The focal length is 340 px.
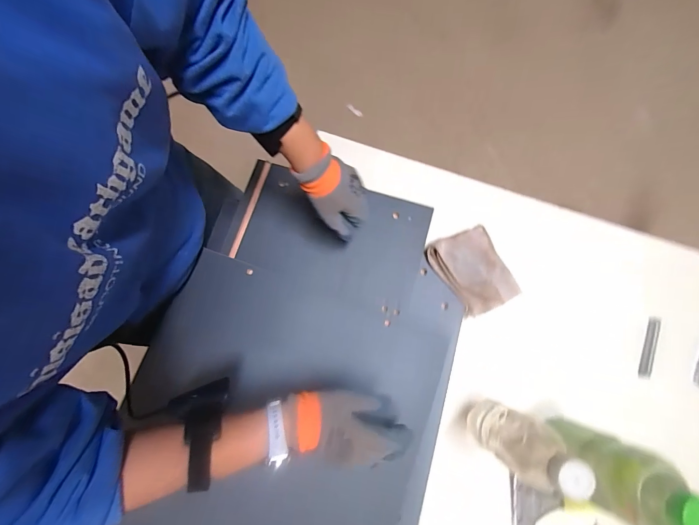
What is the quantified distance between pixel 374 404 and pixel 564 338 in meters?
0.441

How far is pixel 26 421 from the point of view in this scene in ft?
0.849

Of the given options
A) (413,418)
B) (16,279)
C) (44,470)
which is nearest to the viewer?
(16,279)

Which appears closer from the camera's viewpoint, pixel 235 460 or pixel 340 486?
pixel 235 460

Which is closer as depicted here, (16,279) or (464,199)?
(16,279)

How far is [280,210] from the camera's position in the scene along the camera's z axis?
59.7cm

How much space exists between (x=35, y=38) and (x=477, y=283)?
55.9 cm

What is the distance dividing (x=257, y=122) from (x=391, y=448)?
0.409 m

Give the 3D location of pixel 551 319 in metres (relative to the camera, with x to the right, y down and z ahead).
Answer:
(0.385, 0.109, 0.645)

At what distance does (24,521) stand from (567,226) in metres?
0.795

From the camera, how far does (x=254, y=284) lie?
562 mm

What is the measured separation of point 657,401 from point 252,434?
648mm

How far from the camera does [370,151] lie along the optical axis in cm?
67.8

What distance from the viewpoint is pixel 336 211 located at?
0.487 m

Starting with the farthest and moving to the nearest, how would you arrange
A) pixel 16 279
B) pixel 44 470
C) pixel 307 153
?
pixel 307 153
pixel 44 470
pixel 16 279

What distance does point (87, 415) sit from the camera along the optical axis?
0.991 feet

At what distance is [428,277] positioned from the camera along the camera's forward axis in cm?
57.9

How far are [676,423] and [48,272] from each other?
2.745 feet

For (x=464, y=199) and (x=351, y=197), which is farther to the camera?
(x=464, y=199)

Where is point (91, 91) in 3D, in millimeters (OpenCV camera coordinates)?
(-166, -110, 217)

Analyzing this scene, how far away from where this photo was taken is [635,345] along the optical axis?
1.939ft

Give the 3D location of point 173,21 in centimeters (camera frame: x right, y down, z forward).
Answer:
(-13.9, -18.9, 26.6)

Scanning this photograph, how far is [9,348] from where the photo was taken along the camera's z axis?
0.685ft
